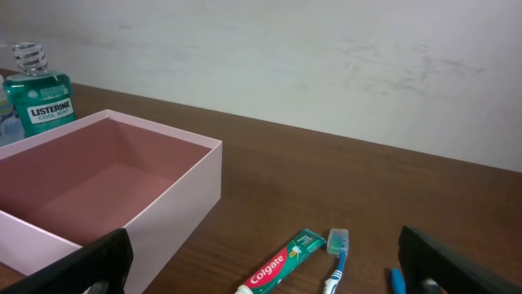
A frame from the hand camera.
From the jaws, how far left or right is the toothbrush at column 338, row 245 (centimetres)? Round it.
Right: 9 centimetres.
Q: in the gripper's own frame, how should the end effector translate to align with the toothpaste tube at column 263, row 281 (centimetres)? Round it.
Right: 0 centimetres and down: 16 centimetres.
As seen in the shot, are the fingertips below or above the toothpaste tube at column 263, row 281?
Above.
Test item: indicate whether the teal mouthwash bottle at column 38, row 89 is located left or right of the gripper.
Left.
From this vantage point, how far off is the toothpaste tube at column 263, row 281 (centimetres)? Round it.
~26 centimetres.
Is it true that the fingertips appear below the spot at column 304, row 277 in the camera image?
No.
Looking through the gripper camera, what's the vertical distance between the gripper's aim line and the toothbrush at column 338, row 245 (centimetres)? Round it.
Down: 16 centimetres.
